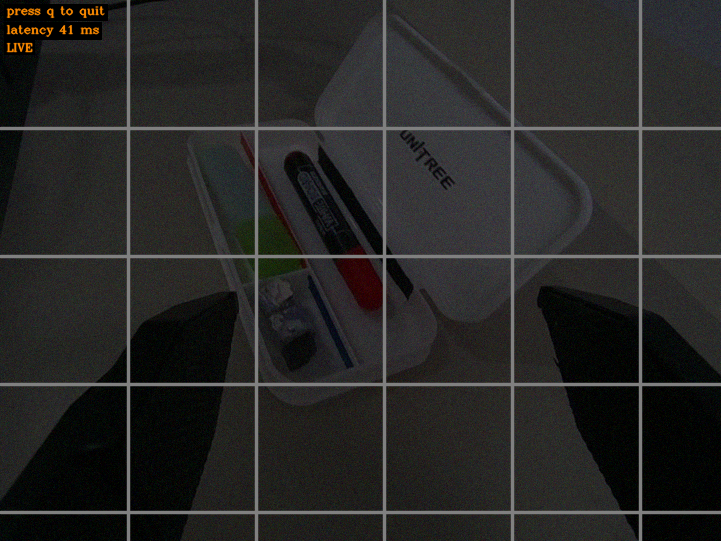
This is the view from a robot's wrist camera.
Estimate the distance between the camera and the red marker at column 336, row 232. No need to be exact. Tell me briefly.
Around 0.26 meters.
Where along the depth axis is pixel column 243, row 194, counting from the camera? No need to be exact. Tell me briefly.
Maybe 0.27 meters.
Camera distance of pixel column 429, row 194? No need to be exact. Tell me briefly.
0.25 meters from the camera.
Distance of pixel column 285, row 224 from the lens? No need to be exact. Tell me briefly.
Looks like 0.26 meters.
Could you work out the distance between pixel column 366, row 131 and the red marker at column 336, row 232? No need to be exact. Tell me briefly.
About 0.08 meters, straight-line.
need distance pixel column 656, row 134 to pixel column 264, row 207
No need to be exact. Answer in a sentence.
It comes to 0.39 meters.
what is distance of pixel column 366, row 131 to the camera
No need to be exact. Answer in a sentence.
Its depth is about 0.29 meters.
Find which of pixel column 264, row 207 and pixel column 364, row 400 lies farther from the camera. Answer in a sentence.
Pixel column 264, row 207 is deeper.
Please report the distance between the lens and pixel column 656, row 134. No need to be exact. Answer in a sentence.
It's about 0.42 meters away.
